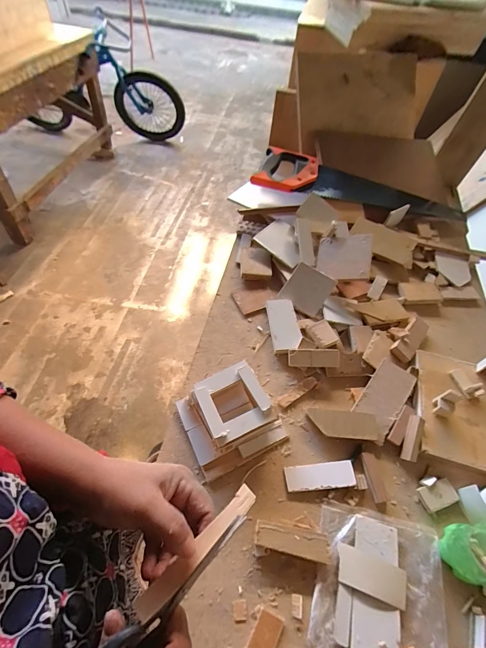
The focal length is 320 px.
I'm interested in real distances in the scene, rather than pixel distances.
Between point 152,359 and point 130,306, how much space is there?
1.203ft

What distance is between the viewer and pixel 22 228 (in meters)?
1.90

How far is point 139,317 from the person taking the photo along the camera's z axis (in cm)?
165.3

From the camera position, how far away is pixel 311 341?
20.95 inches

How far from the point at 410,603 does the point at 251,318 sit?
0.44m

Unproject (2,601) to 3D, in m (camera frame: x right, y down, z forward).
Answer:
(-0.157, 0.181, 0.208)

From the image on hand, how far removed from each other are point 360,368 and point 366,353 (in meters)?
0.03

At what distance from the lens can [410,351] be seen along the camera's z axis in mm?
544

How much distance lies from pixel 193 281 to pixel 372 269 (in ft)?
4.22

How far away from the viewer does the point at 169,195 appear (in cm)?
228.2

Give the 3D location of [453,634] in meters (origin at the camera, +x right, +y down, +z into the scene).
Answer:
(0.240, 0.354, 0.363)

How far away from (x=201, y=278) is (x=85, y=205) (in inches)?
43.64

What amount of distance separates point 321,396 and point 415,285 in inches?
12.51

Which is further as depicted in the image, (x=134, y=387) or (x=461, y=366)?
(x=134, y=387)

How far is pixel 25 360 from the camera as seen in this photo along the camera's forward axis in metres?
1.48

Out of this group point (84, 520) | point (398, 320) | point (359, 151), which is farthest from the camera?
point (359, 151)

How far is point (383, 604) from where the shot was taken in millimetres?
361

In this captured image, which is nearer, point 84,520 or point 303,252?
point 84,520

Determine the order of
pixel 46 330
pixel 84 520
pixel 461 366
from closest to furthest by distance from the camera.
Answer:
1. pixel 84 520
2. pixel 461 366
3. pixel 46 330

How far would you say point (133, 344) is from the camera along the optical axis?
60.98 inches

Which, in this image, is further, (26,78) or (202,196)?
(202,196)

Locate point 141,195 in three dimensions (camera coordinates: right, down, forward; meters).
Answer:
(-0.723, -0.917, 2.272)

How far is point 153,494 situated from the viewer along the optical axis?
273mm
